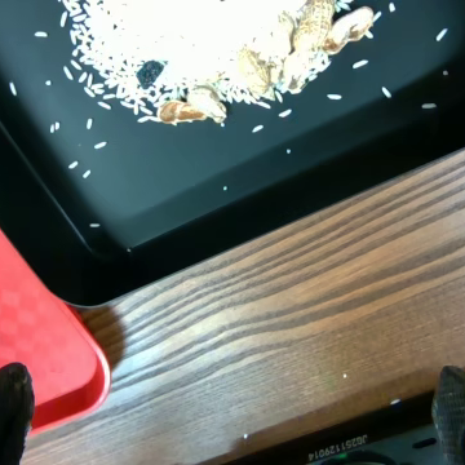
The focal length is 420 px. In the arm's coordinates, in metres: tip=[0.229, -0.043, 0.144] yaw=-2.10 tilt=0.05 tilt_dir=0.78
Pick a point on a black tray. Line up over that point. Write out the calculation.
Black tray: at (198, 185)
Spot straight below the gripper: (247, 184)
Offset right in the picture ≈ -0.027 m
Offset up in the picture ≈ -0.002 m
Picture right, in the arm's axes = (cos(yaw), sin(yaw)) = (cos(-2.10), sin(-2.10)) = (-0.505, -0.863)
Picture up, in the arm's axes = (-sin(yaw), cos(yaw)) = (0.863, -0.505)
Move = offset right × picture right + offset up × picture up = -0.027 × (-0.505, -0.863) + (-0.002) × (0.863, -0.505) = (0.012, 0.024) m
Goal = tip + move = (0.229, -0.043) + (0.012, 0.024) = (0.241, -0.019) m
Length of the move = √(0.012² + 0.024²) = 0.027 m
Lined up to begin with (within 0.02 m)? 0.027 ≥ 0.02, so no
